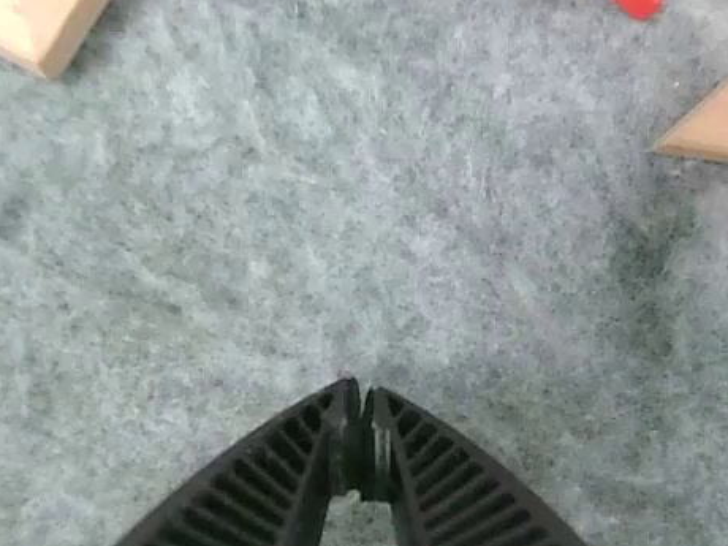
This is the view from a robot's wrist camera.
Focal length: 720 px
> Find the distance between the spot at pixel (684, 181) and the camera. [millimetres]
Roughly 149 millimetres from the viewpoint.
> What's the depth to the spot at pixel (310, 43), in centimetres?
Around 13.8 centimetres.
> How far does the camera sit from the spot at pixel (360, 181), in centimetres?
13.9 centimetres from the camera.
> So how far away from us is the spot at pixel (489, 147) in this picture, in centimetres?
The depth is 14.3 centimetres.
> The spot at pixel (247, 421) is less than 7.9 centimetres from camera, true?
no
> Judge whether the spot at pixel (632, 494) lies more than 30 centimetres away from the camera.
no
